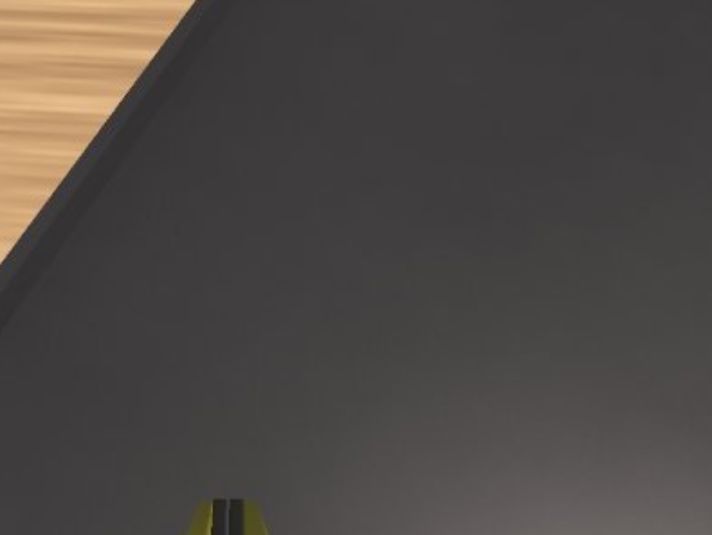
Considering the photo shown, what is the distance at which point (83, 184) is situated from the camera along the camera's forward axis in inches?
5.51

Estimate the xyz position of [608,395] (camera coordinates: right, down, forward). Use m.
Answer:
(0.045, 0.023, 0.140)

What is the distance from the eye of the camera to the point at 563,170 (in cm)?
15.5

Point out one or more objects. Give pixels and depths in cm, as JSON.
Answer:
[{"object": "tray", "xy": [406, 301], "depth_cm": 14.4}]

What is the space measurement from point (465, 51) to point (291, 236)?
0.194ft

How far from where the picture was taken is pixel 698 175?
0.156 m

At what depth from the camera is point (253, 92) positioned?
0.158 m

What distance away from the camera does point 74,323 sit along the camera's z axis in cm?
13.8

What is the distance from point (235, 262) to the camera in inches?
5.68

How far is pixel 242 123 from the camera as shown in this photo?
155 millimetres

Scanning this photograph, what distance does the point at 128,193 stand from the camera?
0.486 feet

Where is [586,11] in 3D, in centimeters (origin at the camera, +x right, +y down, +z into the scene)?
(5.2, -5.9, 16.9)
